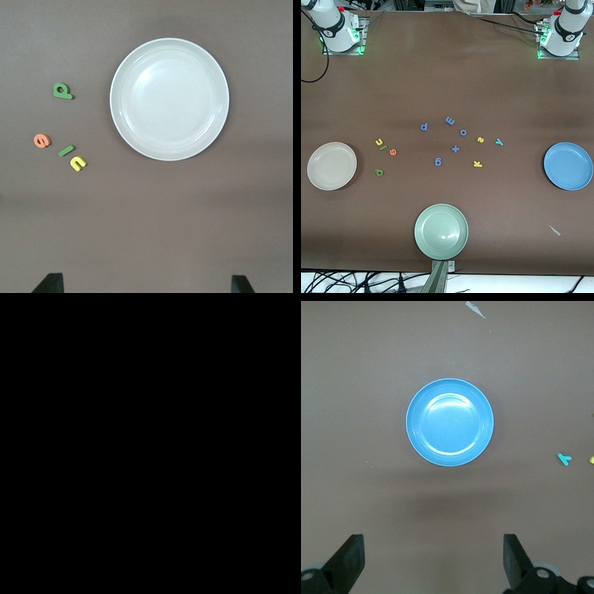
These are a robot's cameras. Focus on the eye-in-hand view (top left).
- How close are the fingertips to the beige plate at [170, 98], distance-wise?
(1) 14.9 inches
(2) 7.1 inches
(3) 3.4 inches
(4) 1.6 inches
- 1
